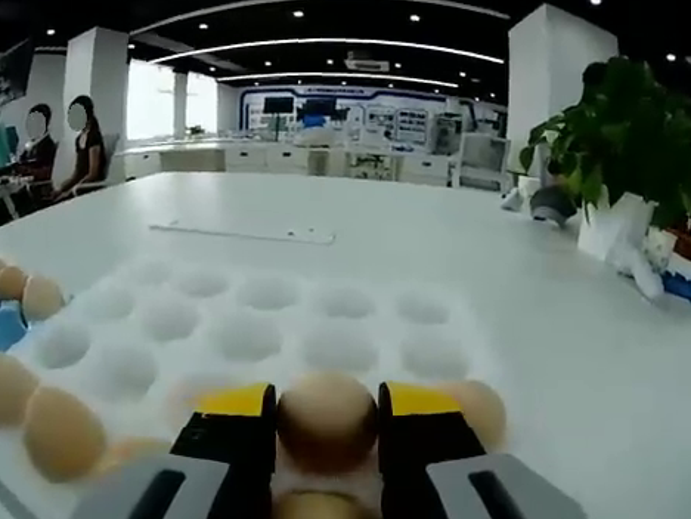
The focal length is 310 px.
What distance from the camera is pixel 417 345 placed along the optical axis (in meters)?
0.180

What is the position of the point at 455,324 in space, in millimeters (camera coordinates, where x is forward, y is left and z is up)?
(201, -75, -45)

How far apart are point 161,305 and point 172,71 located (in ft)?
23.921

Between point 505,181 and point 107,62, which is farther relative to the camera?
point 107,62

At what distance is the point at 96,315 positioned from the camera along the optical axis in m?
0.163

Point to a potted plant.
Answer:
(617, 145)

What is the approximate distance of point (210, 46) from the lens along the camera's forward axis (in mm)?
4530

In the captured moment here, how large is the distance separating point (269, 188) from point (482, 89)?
6.173m

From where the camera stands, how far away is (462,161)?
8.235 ft

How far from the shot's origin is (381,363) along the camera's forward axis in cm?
16.4

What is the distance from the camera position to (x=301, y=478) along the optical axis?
0.091 m

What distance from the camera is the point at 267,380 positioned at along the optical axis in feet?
0.473

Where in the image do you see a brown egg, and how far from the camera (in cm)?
[327, 423], 9.0 cm

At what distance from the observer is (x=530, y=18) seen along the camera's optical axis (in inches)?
87.78

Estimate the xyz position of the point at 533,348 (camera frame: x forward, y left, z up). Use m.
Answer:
(0.215, -0.154, -0.074)

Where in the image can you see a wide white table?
(617, 360)

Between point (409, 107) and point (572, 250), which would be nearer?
point (572, 250)

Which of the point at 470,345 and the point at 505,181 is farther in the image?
the point at 505,181

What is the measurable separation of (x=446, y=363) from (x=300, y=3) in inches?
187.06

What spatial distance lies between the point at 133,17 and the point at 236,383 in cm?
517.5

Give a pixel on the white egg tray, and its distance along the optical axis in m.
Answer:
(293, 315), 0.200 m
